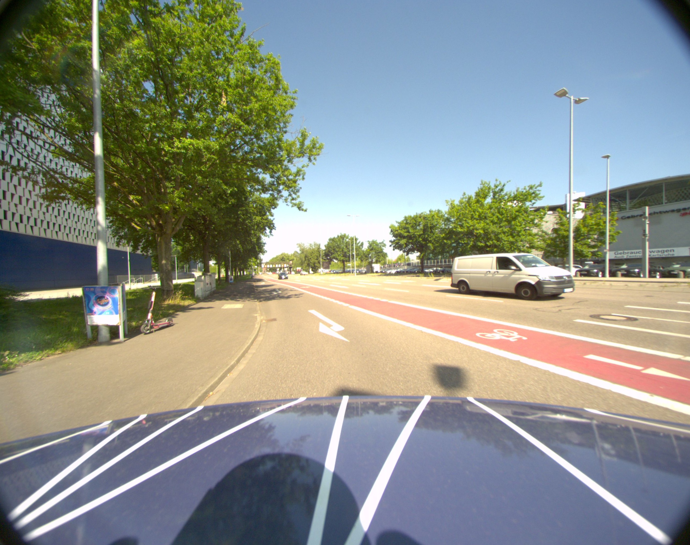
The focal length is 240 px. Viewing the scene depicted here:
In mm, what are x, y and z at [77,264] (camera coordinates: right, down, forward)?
(-28960, -1114, 26081)

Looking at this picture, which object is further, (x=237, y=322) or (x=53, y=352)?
(x=237, y=322)

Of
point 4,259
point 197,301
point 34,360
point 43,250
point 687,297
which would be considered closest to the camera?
point 34,360

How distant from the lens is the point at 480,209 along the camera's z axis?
2967 centimetres

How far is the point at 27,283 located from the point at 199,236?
578 inches

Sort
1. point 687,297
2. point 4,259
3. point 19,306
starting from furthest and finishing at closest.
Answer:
point 4,259 → point 687,297 → point 19,306

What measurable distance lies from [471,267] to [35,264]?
34.4 m

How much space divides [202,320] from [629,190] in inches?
2012

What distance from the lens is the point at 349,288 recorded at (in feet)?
68.2

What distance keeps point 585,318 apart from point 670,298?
19.9 ft

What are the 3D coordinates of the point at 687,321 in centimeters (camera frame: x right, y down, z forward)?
(864, 117, 613)

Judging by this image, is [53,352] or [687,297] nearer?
[53,352]

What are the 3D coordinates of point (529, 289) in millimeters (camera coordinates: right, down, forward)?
(7006, 532, 9248)

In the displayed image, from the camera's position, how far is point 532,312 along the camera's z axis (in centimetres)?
788

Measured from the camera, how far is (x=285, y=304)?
1305cm

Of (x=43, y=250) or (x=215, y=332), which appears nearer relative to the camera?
(x=215, y=332)

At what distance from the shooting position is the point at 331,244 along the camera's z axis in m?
77.2

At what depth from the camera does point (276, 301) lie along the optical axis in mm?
14359

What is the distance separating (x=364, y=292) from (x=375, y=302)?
514 cm

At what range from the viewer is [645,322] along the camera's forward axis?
20.2 feet

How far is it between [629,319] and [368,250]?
55.6 meters

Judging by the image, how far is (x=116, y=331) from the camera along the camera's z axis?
5323 mm

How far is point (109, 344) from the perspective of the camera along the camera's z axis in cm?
568
